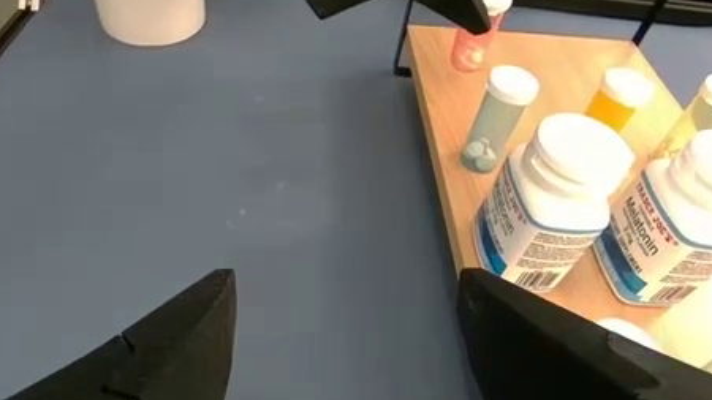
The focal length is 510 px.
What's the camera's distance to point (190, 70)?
42.0 cm

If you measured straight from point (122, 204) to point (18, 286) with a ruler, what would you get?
7.7 cm

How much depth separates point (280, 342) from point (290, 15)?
21.7 cm

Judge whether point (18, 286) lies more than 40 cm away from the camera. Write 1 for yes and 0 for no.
0

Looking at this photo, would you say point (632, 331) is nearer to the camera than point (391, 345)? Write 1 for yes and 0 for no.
1

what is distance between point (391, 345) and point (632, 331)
12.6 cm

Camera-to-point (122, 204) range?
32.1 cm

